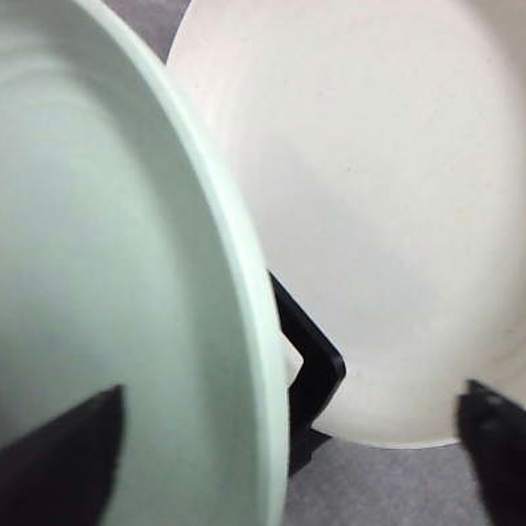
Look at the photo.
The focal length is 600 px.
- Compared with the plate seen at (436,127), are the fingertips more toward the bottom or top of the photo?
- The fingertips are nearer the bottom of the photo than the plate seen at (436,127).
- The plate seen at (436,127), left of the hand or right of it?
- Pretty sure it's right.
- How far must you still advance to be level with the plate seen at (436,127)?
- Estimated 11.1 centimetres.
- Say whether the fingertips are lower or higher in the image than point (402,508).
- In the image, the fingertips appear higher than point (402,508).
